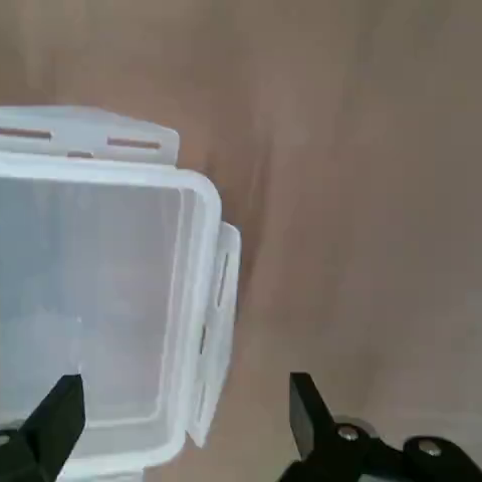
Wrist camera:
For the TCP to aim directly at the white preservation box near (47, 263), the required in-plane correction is 12.1 cm to the left and 2.1 cm up.
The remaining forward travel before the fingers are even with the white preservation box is 15.2 cm.
